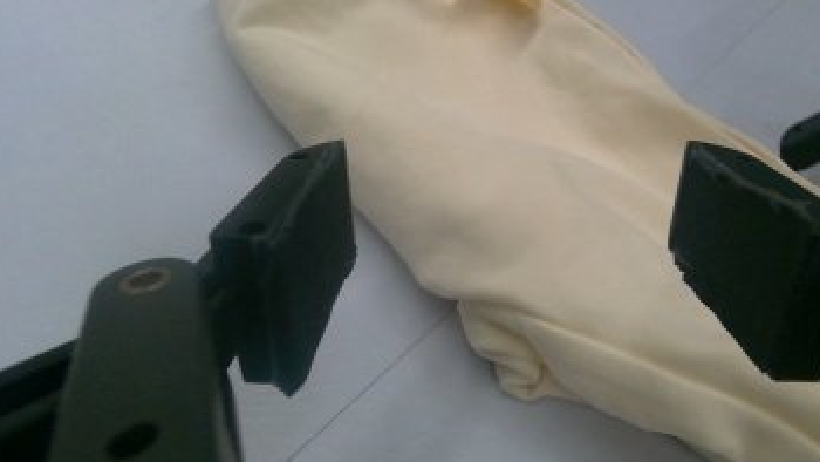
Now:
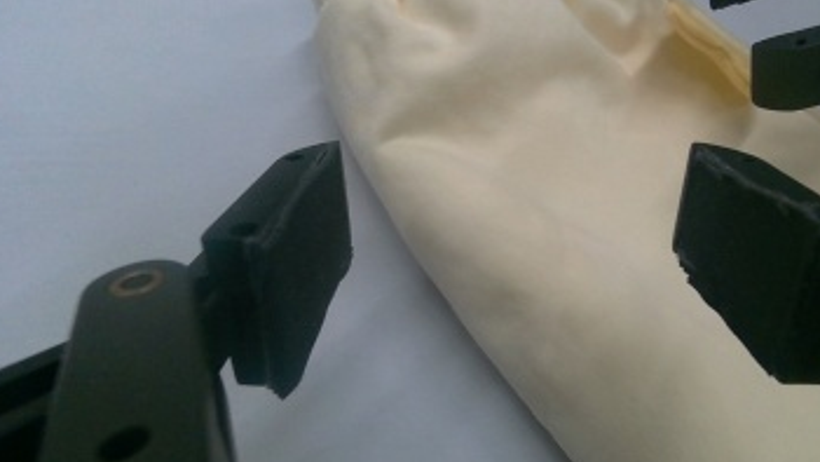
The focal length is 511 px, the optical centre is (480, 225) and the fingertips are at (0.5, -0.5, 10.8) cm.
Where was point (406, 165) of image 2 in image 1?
[260, 44]
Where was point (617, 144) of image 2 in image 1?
[430, 44]
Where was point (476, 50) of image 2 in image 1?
out of view
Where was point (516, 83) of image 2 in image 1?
out of view
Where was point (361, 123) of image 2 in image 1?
[229, 21]
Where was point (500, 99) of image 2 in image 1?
[329, 6]
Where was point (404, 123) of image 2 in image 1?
[256, 16]
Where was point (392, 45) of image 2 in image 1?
out of view
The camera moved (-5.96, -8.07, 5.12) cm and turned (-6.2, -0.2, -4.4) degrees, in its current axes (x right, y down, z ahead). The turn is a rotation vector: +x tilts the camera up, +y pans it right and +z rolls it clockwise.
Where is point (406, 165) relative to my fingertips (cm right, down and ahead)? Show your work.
In image 1: (260, 44)
Lens distortion: small
Without the rotation = (260, 44) rotated by (6.2, 0.2, 4.4) degrees = (269, -38)
Disparity in y = -38 − 165 = -203 px
Pixels from centre = -38 − 225 = -263 px
Depth = (focal length × move down − pixels from centre × move ahead) / disparity = (511 × (-8.07) − (-263) × 5.12) / (-203) = (-4123.77 − (-1346.56)) / (-203) = -2777.21 / (-203) = 13.7 cm
Right of the camera = (x − centre x) × depth / focal length = (406 − 480) × 13.7 / 511 = -2.0 cm
Down from the camera = (y − centre y) × depth / focal length = (165 − 225) × 13.7 / 511 = -1.6 cm
From the fingertips = (right, down, depth) − fingertips = (-2.0, -1.6, 13.7) − (0.5, -0.5, 10.8) = (-2.5, -1.1, 2.9) cm
Would the fingertips close on that exact spot? no
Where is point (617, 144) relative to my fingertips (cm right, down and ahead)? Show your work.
In image 1: (430, 44)
Lens distortion: small
Without the rotation = (430, 44) rotated by (6.2, 0.2, 4.4) degrees = (446, -24)
Disparity in x = 446 − 617 = -171 px
Pixels from centre = 446 − 480 = -34 px
Depth = (focal length × move right − pixels from centre × move ahead) / disparity = (511 × (-5.96) − (-34) × 5.12) / (-171) = (-3045.56 − (-174.08)) / (-171) = -2871.48 / (-171) = 16.8 cm
Right of the camera = (x − centre x) × depth / focal length = (617 − 480) × 16.8 / 511 = 4.5 cm
Down from the camera = (y − centre y) × depth / focal length = (144 − 225) × 16.8 / 511 = -2.7 cm
From the fingertips = (right, down, depth) − fingertips = (4.5, -2.7, 16.8) − (0.5, -0.5, 10.8) = (4.0, -2.2, 6.0) cm
Would the fingertips close on that exact spot? no
